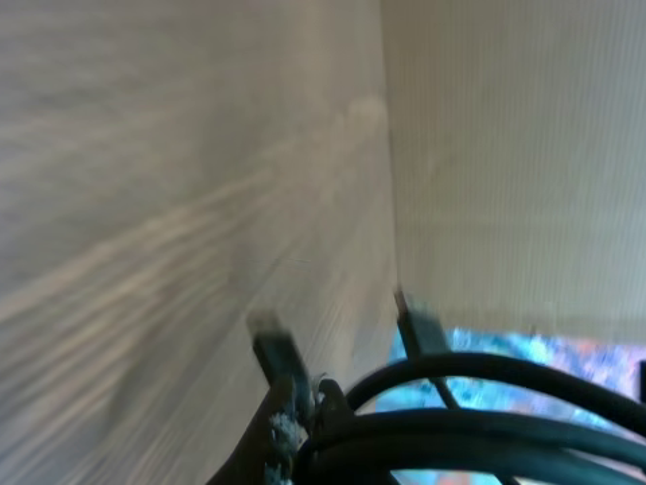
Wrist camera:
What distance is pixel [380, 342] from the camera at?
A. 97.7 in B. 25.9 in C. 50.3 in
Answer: B
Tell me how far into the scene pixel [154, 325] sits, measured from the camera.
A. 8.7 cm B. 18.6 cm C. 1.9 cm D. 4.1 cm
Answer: B
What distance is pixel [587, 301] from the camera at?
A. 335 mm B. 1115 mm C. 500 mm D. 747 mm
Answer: D
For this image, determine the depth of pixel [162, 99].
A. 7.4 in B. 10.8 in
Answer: A
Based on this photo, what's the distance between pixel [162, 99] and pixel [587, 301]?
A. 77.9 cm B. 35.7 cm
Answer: A
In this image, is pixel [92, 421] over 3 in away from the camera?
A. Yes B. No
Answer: A
